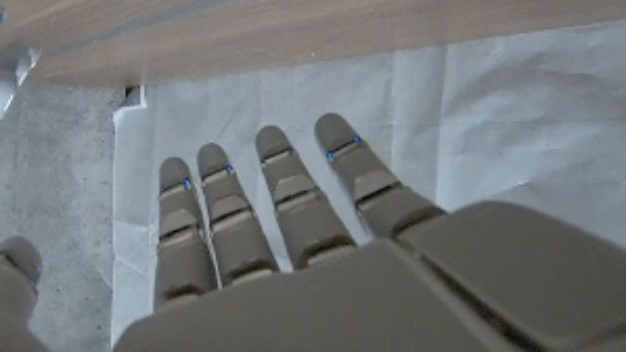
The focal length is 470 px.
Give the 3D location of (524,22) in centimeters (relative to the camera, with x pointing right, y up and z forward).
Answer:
(16.3, 11.9, 45.4)

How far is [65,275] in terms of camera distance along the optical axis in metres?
0.795

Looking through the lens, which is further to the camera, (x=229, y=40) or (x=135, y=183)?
(x=135, y=183)

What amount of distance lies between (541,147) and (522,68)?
0.068m

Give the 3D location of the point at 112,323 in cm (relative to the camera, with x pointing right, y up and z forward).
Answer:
(-40.0, -27.6, 87.2)

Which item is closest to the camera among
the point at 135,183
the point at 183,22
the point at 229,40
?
the point at 183,22

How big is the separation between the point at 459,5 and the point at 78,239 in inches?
28.08

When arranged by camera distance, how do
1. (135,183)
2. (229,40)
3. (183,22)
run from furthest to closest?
(135,183) → (229,40) → (183,22)

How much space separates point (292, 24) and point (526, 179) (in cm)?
23.7

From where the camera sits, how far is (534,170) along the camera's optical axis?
0.476 metres

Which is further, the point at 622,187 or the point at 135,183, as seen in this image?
the point at 135,183

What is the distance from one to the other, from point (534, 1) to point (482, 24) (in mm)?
61

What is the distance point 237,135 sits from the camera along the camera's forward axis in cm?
66.3

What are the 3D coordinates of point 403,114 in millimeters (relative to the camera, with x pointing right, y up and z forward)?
(86, 61, 547)

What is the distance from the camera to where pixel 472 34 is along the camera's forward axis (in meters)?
0.493

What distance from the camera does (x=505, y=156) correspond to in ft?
1.609

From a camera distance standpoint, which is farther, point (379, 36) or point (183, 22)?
point (379, 36)

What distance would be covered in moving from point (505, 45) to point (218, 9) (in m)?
0.272

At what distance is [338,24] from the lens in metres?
0.437

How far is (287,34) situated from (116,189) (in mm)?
526

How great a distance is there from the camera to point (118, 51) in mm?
495

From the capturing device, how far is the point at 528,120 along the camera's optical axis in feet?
1.589

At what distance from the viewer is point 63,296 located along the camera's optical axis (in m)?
0.799
